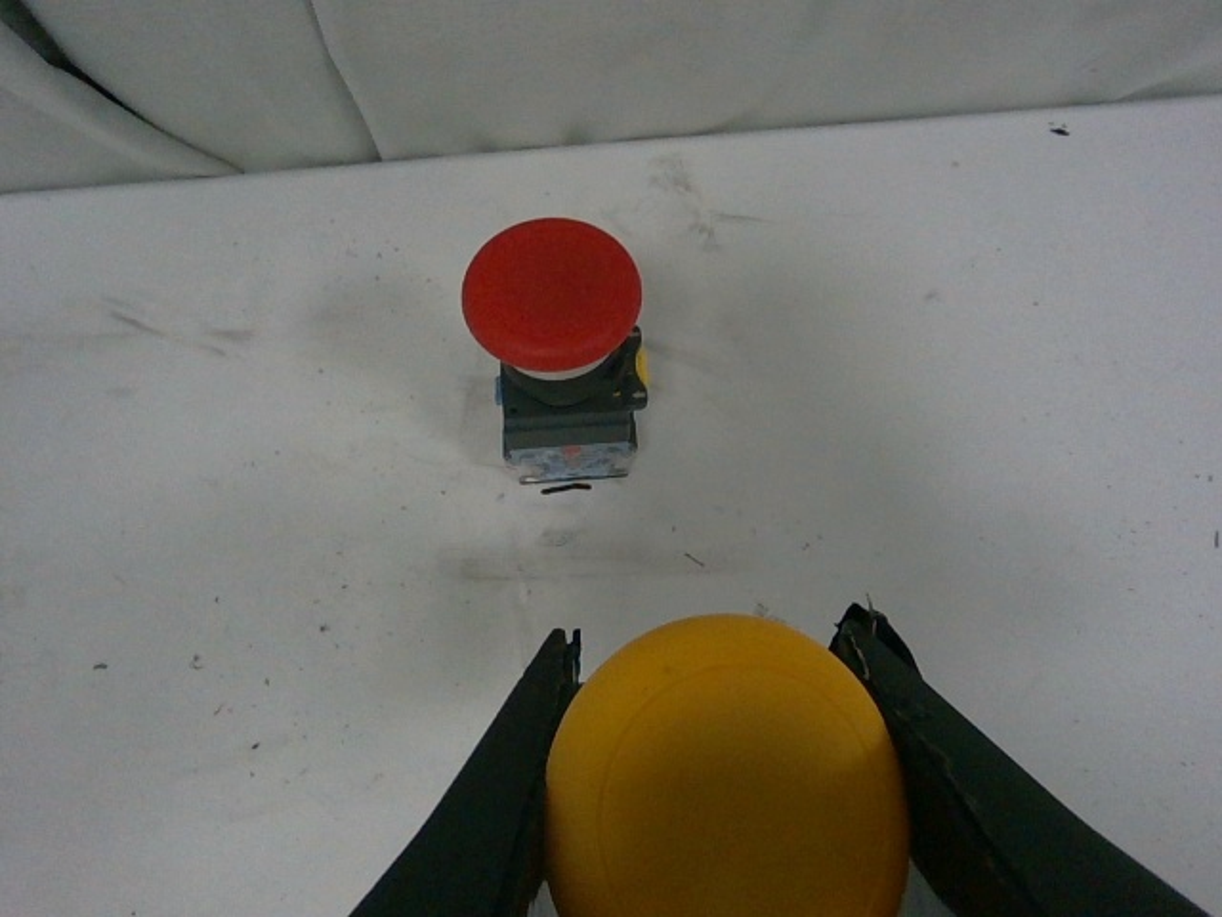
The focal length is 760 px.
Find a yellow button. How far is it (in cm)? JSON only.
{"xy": [722, 768], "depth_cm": 7.0}
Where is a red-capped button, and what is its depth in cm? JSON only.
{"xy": [548, 285], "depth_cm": 15.5}
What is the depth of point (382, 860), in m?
0.184
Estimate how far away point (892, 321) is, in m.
0.240
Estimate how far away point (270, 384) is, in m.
0.233
